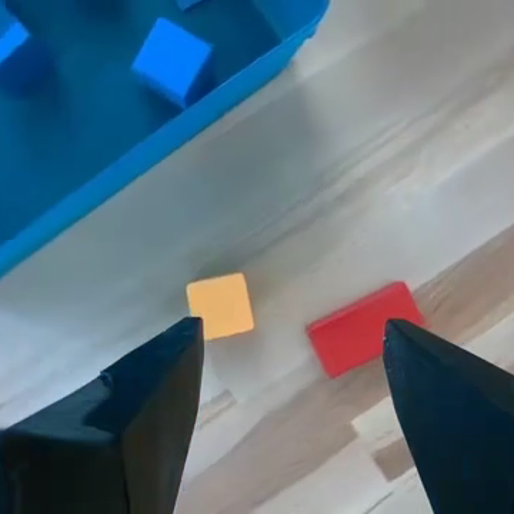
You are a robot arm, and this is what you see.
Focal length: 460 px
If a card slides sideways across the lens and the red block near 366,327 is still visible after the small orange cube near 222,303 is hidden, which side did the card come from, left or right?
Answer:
left
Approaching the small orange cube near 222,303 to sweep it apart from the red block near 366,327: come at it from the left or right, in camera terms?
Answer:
right
